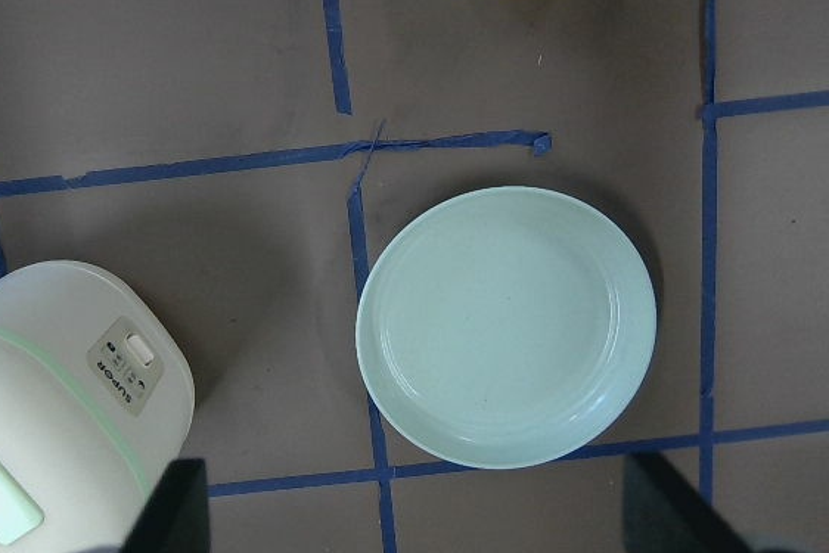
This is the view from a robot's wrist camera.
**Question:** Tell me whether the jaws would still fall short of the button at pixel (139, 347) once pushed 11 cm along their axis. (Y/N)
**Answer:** Y

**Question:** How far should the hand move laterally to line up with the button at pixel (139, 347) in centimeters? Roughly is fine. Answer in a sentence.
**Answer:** I need to move sideways to line up with the button at pixel (139, 347), and the move is 14 cm to the left.

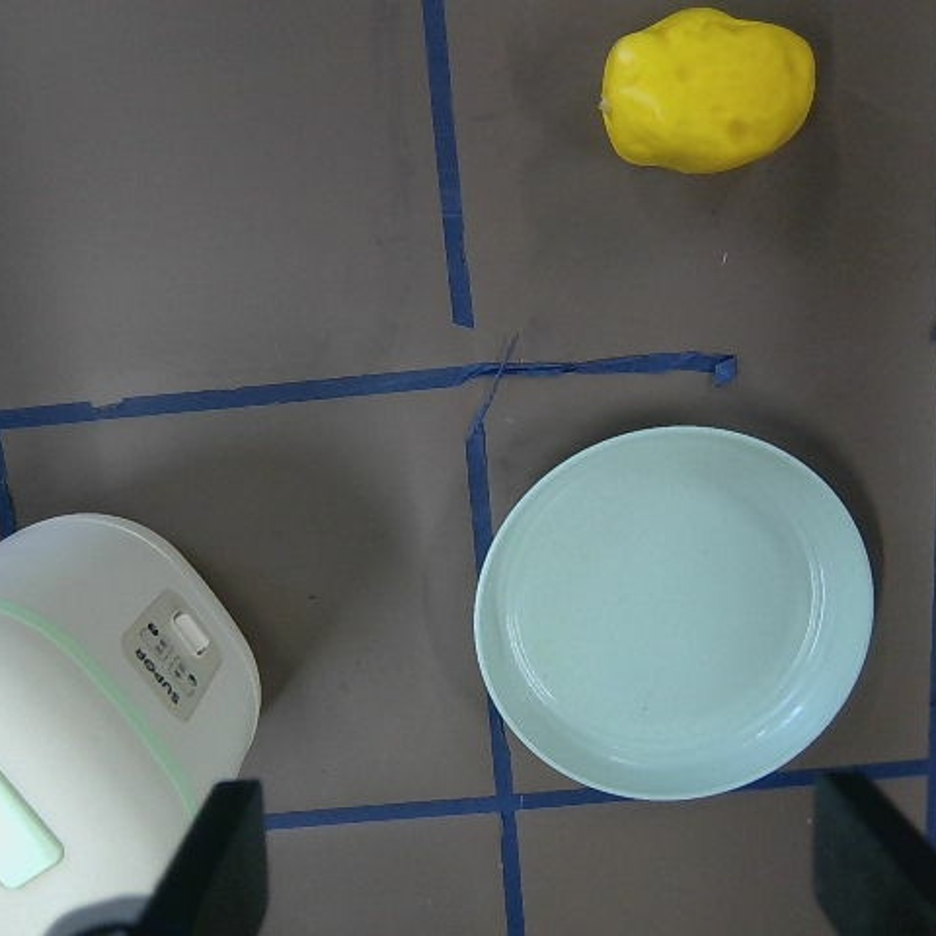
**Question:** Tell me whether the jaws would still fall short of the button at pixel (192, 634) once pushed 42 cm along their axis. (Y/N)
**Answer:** N

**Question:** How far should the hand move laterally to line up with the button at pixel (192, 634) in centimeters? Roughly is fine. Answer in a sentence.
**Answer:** I need to move sideways to line up with the button at pixel (192, 634), and the move is 13 cm to the left.

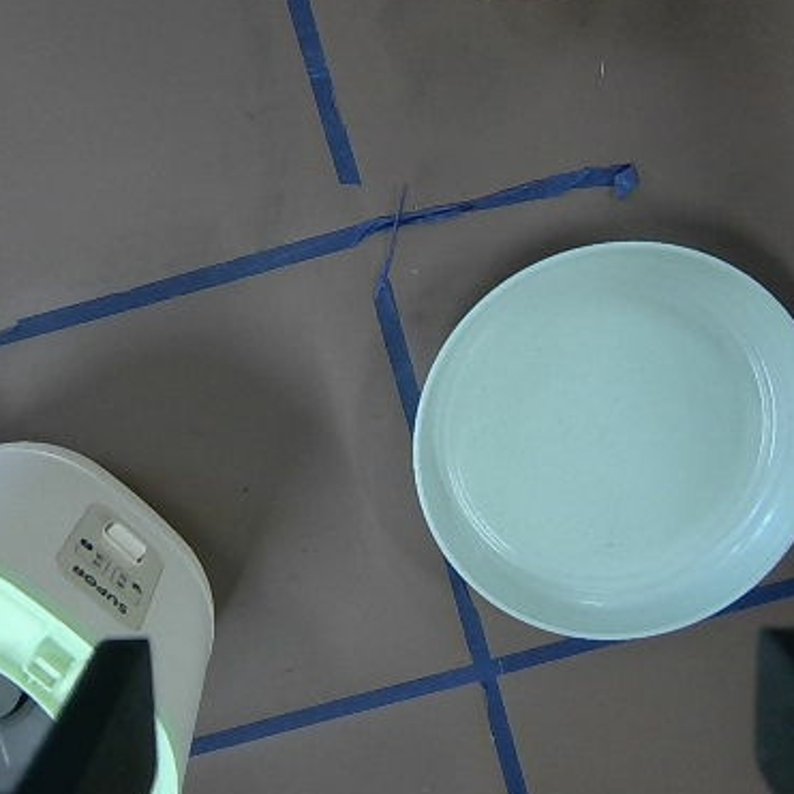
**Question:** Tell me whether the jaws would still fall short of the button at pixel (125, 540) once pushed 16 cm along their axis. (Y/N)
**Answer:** Y

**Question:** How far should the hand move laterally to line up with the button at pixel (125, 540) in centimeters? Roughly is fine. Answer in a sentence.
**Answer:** I need to move sideways to line up with the button at pixel (125, 540), and the move is 12 cm to the left.

